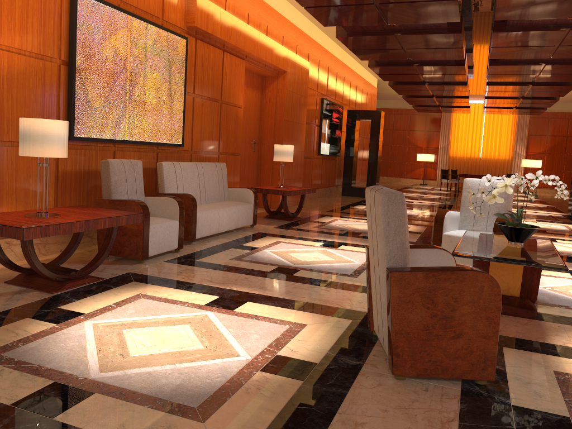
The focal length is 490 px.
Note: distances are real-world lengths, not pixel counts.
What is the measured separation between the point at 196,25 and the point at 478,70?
39.4 feet

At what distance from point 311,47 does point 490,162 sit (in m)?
15.2

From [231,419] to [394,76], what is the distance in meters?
11.9

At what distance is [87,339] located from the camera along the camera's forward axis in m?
2.82

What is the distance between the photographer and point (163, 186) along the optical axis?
593 centimetres

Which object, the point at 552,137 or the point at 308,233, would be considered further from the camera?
the point at 552,137

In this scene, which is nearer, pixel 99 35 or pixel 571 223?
pixel 99 35

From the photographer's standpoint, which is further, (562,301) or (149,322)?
(562,301)

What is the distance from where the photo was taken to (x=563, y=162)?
22.6 metres

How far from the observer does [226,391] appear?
7.58 ft

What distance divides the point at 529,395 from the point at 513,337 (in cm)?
89

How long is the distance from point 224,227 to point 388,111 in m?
20.3

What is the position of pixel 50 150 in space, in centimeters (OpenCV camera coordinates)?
(-173, -32, 364)

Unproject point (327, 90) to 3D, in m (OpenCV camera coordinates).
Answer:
(1.07, -2.71, 12.89)

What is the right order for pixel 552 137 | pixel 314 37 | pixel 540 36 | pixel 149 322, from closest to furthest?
pixel 149 322 < pixel 540 36 < pixel 314 37 < pixel 552 137

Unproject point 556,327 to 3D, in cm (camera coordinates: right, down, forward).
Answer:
(193, 95, 354)

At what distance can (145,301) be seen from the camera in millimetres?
3577

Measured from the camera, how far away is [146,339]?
2.88m

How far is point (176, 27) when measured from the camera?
645cm

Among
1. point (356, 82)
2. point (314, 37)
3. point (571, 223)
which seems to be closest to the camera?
point (571, 223)

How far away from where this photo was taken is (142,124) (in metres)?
5.85

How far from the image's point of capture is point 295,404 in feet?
7.32

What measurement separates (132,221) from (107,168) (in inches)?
36.6
